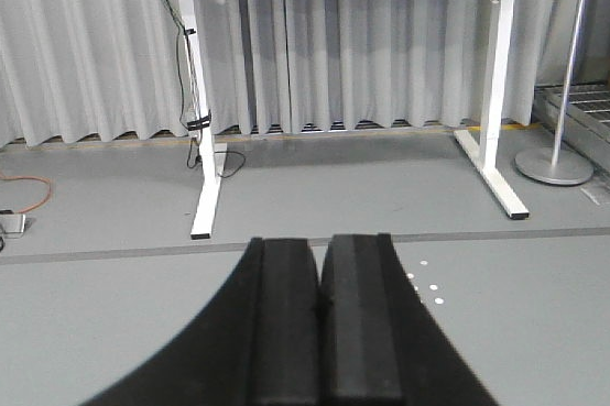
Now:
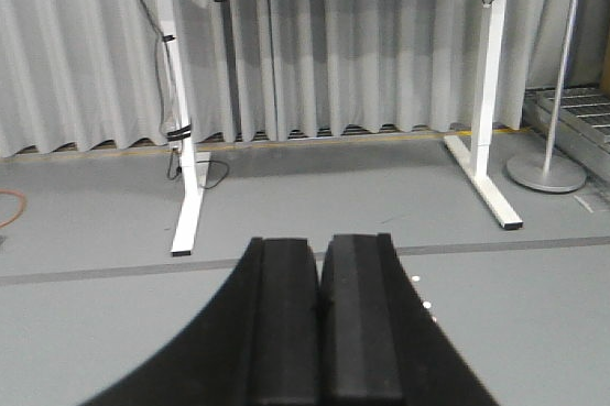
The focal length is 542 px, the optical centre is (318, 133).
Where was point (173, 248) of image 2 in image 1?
[192, 231]
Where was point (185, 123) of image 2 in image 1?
[204, 114]
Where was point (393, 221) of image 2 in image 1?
[403, 210]
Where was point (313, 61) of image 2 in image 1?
[327, 56]
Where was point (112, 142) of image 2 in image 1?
[134, 133]
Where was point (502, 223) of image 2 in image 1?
[509, 213]
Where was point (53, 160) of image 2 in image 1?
[78, 149]
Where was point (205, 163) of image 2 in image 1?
[222, 153]
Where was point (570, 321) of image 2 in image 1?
[572, 305]
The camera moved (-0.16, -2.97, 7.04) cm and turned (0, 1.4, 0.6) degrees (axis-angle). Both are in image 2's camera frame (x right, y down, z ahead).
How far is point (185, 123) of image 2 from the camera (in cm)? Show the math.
Same point in image 1: (204, 114)
Lens distortion: small
With the camera's turn undone = (204, 114) rotated by (0, -1.4, -0.6) degrees = (190, 115)
Parallax in y = 115 - 123 = -8 px, too small to triangulate
Depth by eye ≈ 179.4 cm
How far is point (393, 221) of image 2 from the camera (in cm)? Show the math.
Same point in image 1: (403, 210)
Lens distortion: small
With the camera's turn undone = (403, 210) rotated by (0, -1.4, -0.6) degrees = (390, 209)
Parallax in y = 209 - 221 = -12 px
Pixels from centre = 209 - 133 = 76 px
Depth = (focal length × move down - pixels from centre × move ahead) / parallax = (542 × (-2.97) - 76 × 7.04) / (-12) = (-1609.74 - 535.04) / (-12) = -2144.78 / (-12) = 178.7 cm
